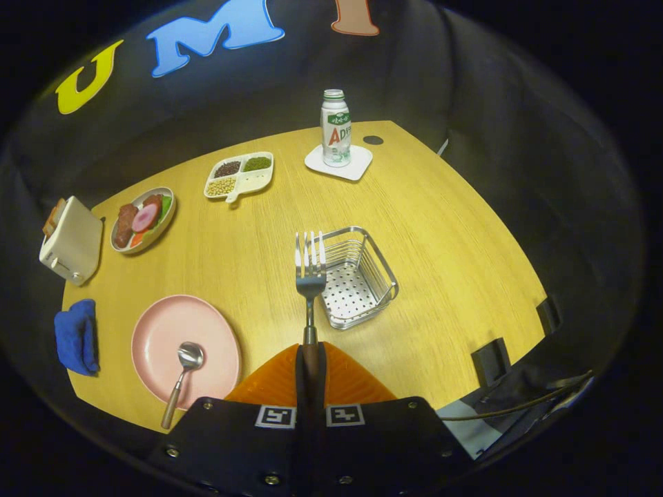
Prompt: how far apart pixel [410, 286] and the divided tray @ [239, 177]
Round it. Write numbers in words.
Response: forty-two centimetres

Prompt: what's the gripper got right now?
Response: It's holding a fork with the tines pointing away from the gripper.

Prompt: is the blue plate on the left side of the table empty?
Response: The plate there is pink, not blue, and it has a spoon on it.

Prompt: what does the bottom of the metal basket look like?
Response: It's perforated with lots of small round holes.

